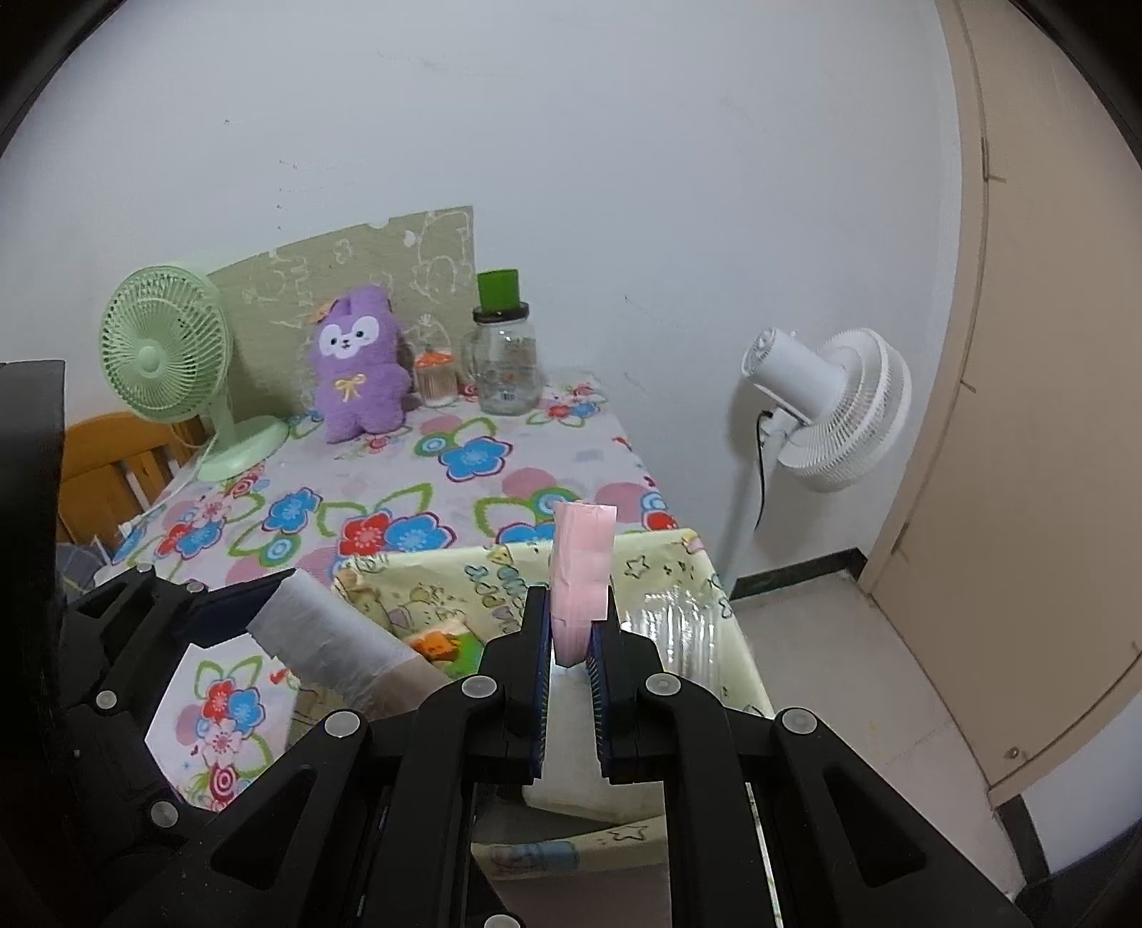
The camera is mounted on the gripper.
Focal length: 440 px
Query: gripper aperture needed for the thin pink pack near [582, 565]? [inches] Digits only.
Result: 0.5
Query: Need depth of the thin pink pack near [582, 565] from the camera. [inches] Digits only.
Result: 3.9
